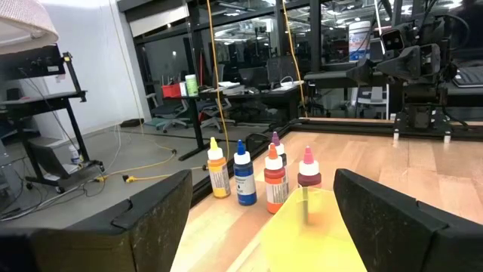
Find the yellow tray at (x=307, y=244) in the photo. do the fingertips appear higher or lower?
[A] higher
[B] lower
A
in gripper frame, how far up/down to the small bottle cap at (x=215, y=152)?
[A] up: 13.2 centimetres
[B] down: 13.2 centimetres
B
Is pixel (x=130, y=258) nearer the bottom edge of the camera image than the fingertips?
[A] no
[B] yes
B
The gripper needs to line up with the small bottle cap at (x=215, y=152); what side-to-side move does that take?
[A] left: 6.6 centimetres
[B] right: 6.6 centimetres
A
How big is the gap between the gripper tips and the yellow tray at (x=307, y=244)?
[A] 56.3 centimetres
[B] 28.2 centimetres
B
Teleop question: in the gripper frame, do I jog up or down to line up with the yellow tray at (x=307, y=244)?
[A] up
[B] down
B
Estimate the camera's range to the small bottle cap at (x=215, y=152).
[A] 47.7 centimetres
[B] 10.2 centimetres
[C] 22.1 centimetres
A
